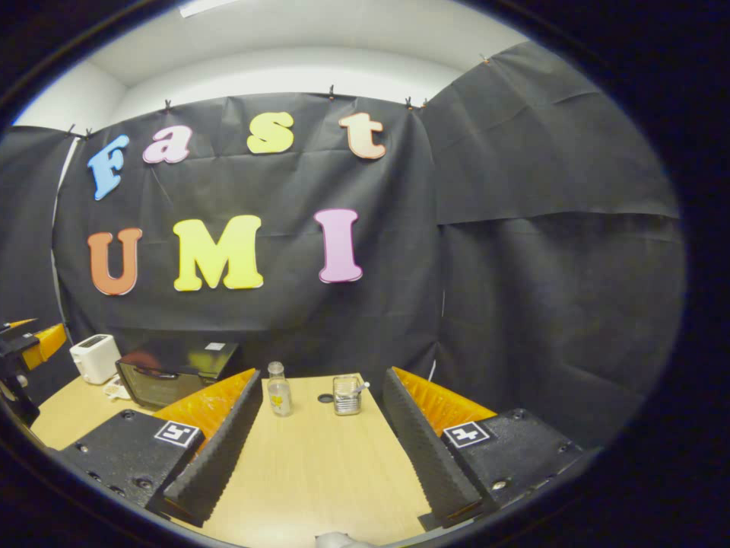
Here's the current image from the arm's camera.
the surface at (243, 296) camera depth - 78.5 centimeters
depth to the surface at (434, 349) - 100.0 centimeters
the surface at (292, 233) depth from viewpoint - 83.5 centimeters
